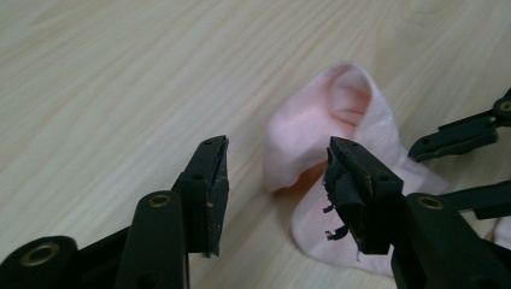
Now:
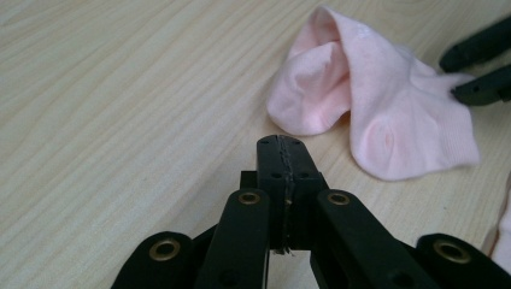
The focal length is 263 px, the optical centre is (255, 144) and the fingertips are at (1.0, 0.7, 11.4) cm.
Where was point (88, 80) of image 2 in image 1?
[121, 81]
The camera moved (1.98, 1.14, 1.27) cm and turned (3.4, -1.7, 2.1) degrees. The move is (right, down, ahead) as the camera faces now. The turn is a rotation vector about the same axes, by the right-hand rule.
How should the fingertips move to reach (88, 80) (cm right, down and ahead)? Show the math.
Same point in image 1: (121, 81)
Lens distortion: small
Corrected for the turn = (121, 81) rotated by (-3.4, 1.7, -2.1) degrees = (130, 103)
Disparity in x = 130 − 88 = 42 px
Pixels from centre = 130 − 255 = -125 px
Depth = (focal length × move right − pixels from centre × move ahead) / disparity = (263 × 1.98 − (-125) × 1.27) / 42 = (520.74 − (-158.75)) / 42 = 679.49 / 42 = 16.2 cm
Right of the camera = (x − centre x) × depth / focal length = (88 − 255) × 16.2 / 263 = -10.3 cm
Down from the camera = (y − centre y) × depth / focal length = (80 − 144) × 16.2 / 263 = -3.9 cm
Offset = (right, down, depth) − fingertips = (-10.3, -3.9, 16.2) − (1.0, 0.7, 11.4) = (-11.3, -4.6, 4.8) cm
Between the fingers? no
